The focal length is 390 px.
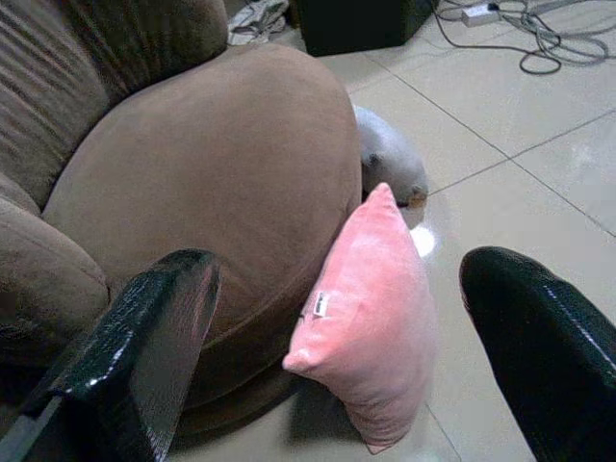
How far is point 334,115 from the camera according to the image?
0.663m

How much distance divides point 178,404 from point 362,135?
0.865 m

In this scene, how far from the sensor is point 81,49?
0.746 metres

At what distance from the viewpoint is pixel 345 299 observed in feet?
1.557

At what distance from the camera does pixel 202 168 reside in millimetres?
578

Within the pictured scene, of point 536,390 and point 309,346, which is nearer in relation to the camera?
point 536,390

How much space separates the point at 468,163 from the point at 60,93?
95.4 centimetres

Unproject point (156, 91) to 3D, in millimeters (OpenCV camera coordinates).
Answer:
(-310, -283, 805)

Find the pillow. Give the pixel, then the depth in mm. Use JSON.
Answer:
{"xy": [372, 318], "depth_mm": 474}

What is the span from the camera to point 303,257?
0.512m

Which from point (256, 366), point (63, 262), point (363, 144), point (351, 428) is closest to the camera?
point (63, 262)

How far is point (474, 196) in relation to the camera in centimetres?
99.7

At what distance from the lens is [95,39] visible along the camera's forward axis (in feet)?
2.495

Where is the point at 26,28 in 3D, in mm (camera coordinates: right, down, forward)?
(-474, -341, 667)

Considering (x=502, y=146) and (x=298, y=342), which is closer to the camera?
(x=298, y=342)

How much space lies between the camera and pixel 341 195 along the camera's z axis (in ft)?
1.879

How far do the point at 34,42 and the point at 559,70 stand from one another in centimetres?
142.1

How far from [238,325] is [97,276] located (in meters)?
0.178
